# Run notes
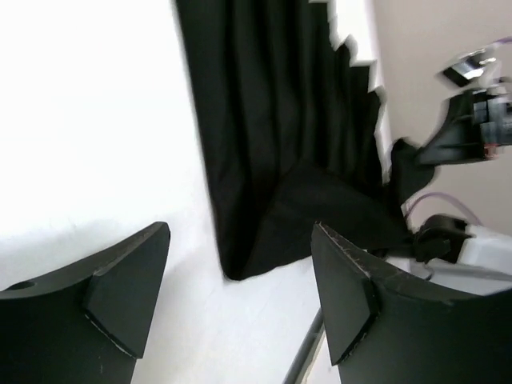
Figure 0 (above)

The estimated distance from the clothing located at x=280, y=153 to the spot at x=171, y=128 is 12 centimeters.
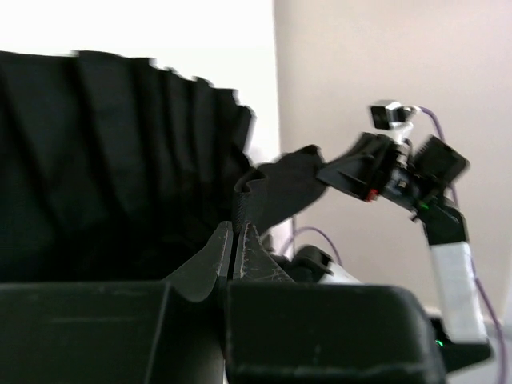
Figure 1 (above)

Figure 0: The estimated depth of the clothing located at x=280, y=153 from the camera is 31 centimeters.
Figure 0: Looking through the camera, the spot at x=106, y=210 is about 18 centimeters away.
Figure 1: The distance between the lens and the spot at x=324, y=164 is 45 centimeters.
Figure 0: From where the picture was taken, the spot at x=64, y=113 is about 16 centimeters away.
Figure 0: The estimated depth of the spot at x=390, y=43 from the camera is 74 centimeters.
